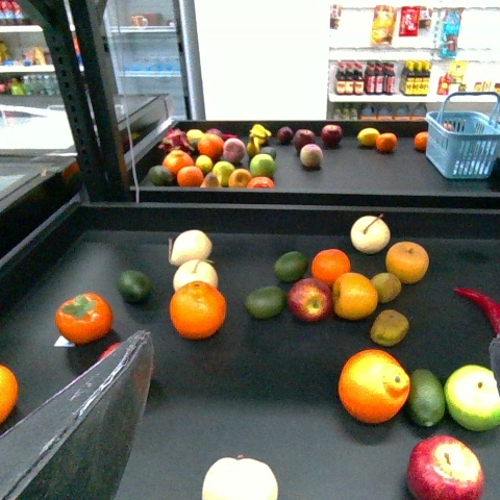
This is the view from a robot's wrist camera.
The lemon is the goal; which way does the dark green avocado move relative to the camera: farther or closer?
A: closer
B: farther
B
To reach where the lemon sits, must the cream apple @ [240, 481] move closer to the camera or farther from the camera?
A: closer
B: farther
B
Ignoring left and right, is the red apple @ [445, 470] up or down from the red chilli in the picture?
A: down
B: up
A
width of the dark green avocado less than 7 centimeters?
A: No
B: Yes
B
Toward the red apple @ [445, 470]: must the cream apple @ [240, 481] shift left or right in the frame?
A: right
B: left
A
